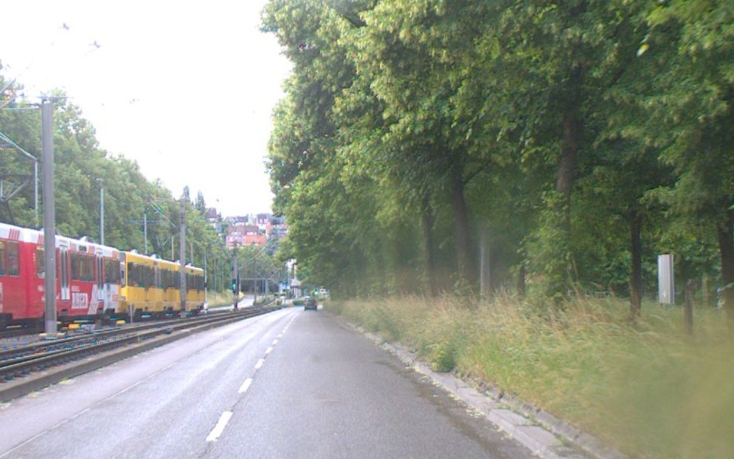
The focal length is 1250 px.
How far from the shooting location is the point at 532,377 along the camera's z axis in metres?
14.9

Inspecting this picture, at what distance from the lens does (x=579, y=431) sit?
11.8 metres

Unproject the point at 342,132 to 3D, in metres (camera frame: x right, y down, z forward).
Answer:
(-0.63, -2.37, 32.09)

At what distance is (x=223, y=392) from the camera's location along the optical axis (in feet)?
59.9

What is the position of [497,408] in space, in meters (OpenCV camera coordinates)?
(1.55, 2.03, 14.83)

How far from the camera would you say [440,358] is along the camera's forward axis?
2199 centimetres

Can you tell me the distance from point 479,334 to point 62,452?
920cm

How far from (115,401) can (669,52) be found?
370 inches

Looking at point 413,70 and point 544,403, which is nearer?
point 544,403

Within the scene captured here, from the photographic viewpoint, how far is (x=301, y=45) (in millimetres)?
28146

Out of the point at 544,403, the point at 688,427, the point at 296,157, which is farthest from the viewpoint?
the point at 296,157

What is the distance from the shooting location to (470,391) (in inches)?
686

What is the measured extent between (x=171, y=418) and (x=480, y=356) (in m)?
5.71

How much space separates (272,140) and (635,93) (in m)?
22.4

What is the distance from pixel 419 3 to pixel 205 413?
6.39 m

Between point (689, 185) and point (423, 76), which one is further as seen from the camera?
point (689, 185)

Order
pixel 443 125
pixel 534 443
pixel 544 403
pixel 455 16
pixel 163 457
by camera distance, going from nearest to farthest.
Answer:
1. pixel 163 457
2. pixel 534 443
3. pixel 544 403
4. pixel 455 16
5. pixel 443 125

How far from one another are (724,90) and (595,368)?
6691 millimetres

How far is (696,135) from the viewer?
2121 cm

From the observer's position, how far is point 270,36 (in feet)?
89.8

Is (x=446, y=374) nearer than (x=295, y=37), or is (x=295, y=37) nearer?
(x=446, y=374)

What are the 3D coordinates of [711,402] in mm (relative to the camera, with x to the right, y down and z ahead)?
(2676, 1287, 9732)

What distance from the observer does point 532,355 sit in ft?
48.1
